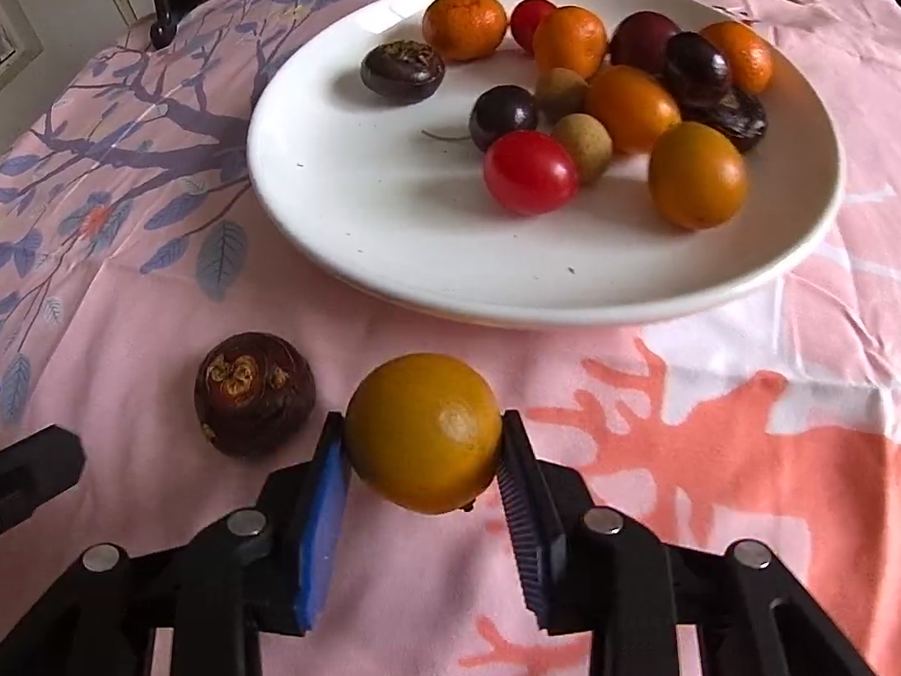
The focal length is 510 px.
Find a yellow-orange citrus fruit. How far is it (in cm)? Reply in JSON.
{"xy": [422, 432], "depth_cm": 10.2}
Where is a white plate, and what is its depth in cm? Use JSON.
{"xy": [352, 222], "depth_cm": 18.9}
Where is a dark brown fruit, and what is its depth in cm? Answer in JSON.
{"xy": [254, 393], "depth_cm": 14.5}
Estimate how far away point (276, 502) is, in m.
0.085
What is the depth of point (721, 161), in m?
0.142
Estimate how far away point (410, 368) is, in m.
0.112
